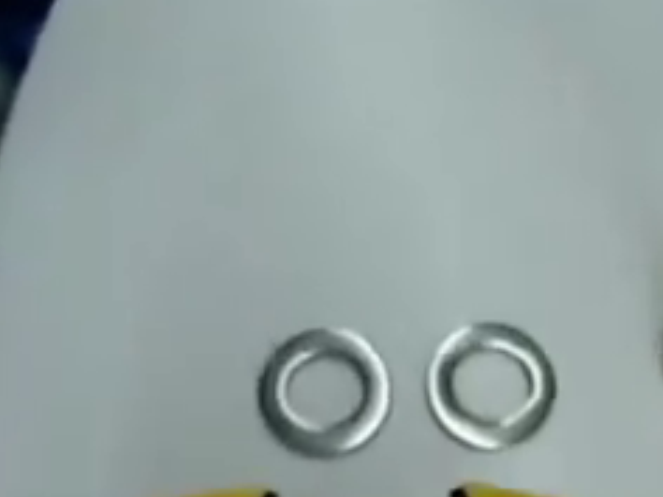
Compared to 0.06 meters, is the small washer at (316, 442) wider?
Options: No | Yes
No
